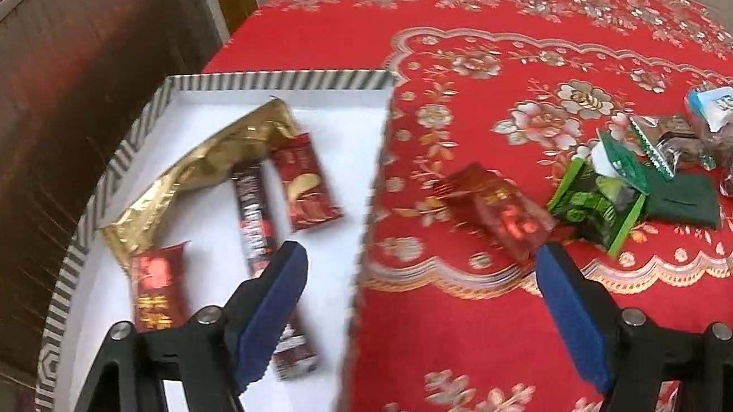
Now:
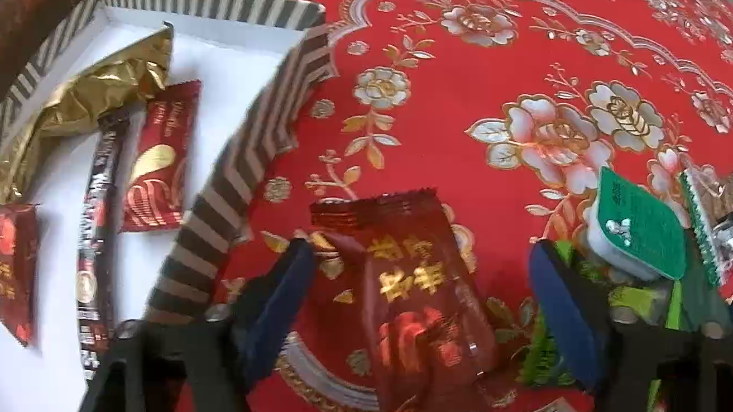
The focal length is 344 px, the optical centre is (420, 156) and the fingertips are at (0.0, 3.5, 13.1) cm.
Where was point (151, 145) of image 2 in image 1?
[295, 176]
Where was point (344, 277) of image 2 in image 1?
[454, 217]
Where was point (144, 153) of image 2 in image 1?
[292, 181]
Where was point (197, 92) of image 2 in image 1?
[309, 140]
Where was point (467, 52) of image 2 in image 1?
[476, 84]
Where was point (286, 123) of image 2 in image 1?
[387, 147]
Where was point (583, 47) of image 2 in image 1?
[546, 63]
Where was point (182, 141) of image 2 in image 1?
[316, 170]
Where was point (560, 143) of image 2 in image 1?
[547, 124]
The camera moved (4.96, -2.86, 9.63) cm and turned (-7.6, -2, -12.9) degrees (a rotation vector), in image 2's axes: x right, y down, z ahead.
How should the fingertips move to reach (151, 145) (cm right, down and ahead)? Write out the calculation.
Match in image 1: (295, 176)
Lens distortion: too large to triangulate
Depth by eye ≈ 12.0 cm
Right of the camera ≈ -12.1 cm
Down from the camera ≈ -0.5 cm
Offset = (right, down, depth) − fingertips = (-12.1, -0.5, 12.0) − (0.0, 3.5, 13.1) = (-12.1, -4.0, -1.1) cm
If I closed now, would that point be between the fingertips? no
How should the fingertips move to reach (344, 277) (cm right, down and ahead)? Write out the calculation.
Match in image 1: (454, 217)
Lens distortion: small
With the camera's turn undone = (454, 217) rotated by (7.6, 2, 12.9) degrees = (456, 179)
Shift in x = 456 − 344 = 112 px
Pixels from centre = 456 − 420 = 36 px
Depth = (focal length × move right − pixels from centre × move ahead) / shift = (344 × 4.96 − 36 × 9.63) / 112 = (1706.24 − 346.68) / 112 = 1359.56 / 112 = 12.1 cm
Right of the camera ≈ -2.8 cm
Down from the camera ≈ 4.5 cm
Offset = (right, down, depth) − fingertips = (-2.8, 4.5, 12.1) − (0.0, 3.5, 13.1) = (-2.8, 1.0, -1.0) cm
If I closed now, would that point be between the fingertips? maybe
